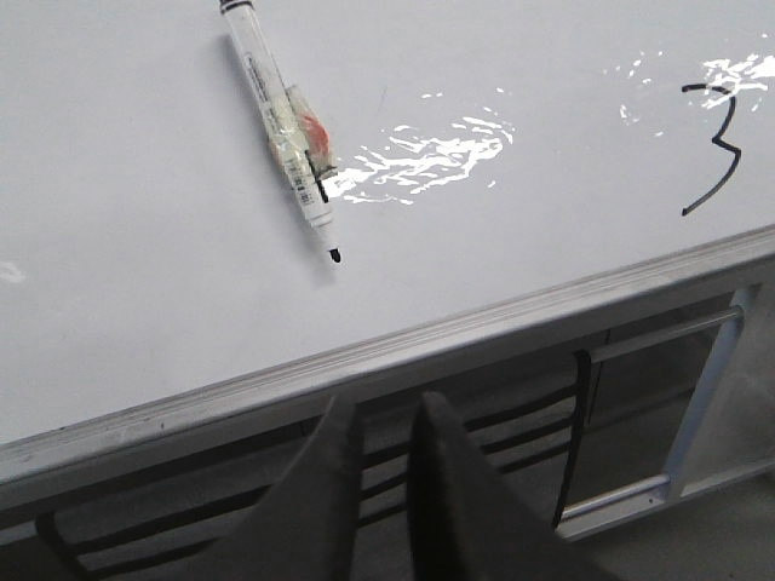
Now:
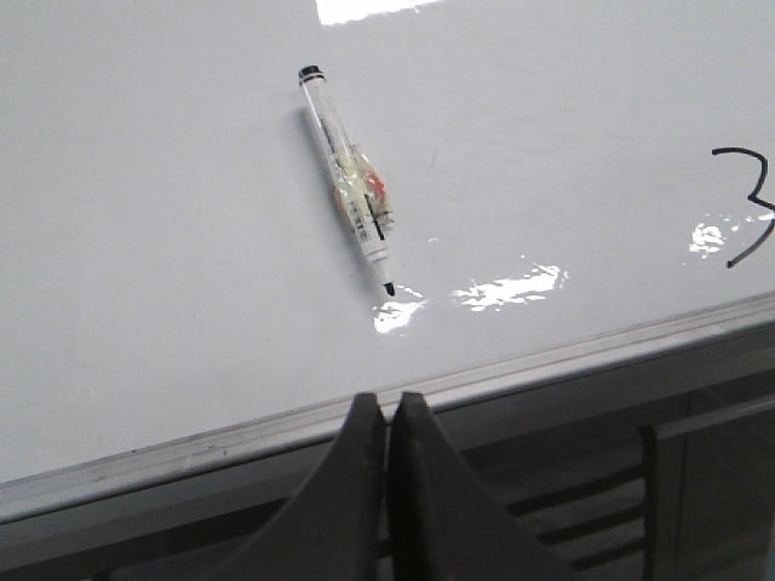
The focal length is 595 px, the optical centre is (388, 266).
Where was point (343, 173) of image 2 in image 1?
[278, 126]
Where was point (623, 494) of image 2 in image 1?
[555, 410]
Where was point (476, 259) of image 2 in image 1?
[428, 213]
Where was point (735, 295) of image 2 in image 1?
[685, 244]
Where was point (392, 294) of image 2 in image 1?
[338, 261]
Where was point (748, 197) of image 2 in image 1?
[712, 140]
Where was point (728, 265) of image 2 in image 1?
[683, 213]
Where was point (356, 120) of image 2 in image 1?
[292, 48]
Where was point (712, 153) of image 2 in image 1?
[682, 90]
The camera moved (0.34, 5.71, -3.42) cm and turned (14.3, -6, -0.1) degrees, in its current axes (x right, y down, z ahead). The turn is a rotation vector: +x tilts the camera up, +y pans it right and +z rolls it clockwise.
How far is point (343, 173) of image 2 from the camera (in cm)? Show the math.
Same point in image 1: (278, 126)
Lens distortion: small
Without the rotation = (278, 126) rotated by (-14.3, 6, 0.1) degrees = (344, 278)
Shift in y = 278 − 173 = 105 px
Pixels from centre = 278 − 266 = 12 px
Depth = (focal length × move down − pixels from centre × move ahead) / shift = (595 × 5.71 − 12 × (-3.42)) / 105 = (3397.45 − (-41.04)) / 105 = 3438.49 / 105 = 32.7 cm
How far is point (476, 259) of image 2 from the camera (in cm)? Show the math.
Same point in image 1: (428, 213)
Lens distortion: small
Without the rotation = (428, 213) rotated by (-14.3, 6, 0.1) degrees = (492, 363)
Shift in y = 363 − 259 = 104 px
Pixels from centre = 363 − 266 = 97 px
Depth = (focal length × move down − pixels from centre × move ahead) / shift = (595 × 5.71 − 97 × (-3.42)) / 104 = (3397.45 − (-331.74)) / 104 = 3729.19 / 104 = 35.9 cm
